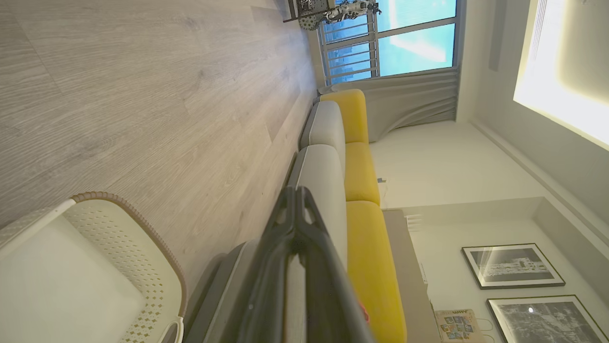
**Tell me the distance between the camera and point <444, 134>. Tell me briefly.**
Around 3.47 m.

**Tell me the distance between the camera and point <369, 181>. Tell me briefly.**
Around 2.31 m.

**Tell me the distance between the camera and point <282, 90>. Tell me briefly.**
Around 1.77 m.

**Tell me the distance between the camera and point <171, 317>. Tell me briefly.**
Around 0.43 m.

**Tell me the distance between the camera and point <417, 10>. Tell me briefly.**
Around 3.20 m.

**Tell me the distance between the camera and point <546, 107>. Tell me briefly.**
Around 2.39 m.

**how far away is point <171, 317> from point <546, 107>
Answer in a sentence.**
My estimate is 3.54 m.

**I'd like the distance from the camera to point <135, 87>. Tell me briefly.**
About 0.55 m.

